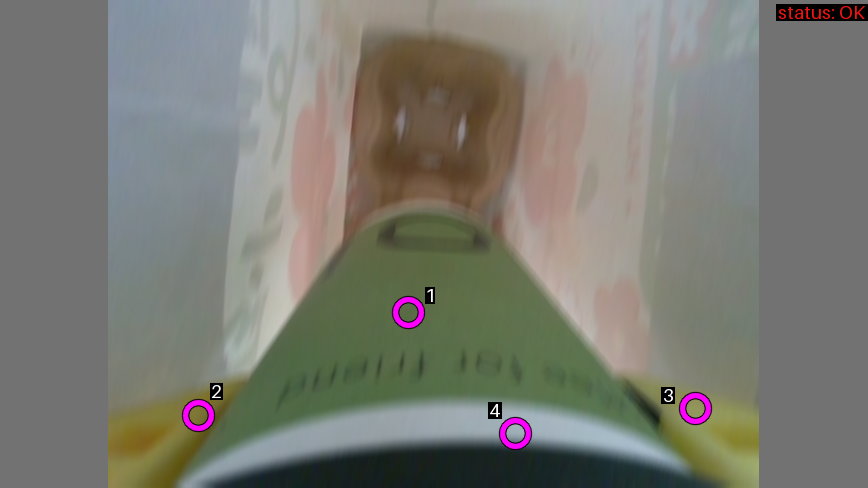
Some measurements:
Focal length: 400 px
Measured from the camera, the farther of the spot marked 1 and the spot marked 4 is the spot marked 1.
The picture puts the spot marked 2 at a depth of 7.1 cm.
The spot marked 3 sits 7.2 cm from the camera.
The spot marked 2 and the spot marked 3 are 9.0 cm apart.
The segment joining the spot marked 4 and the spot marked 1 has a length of 2.9 cm.
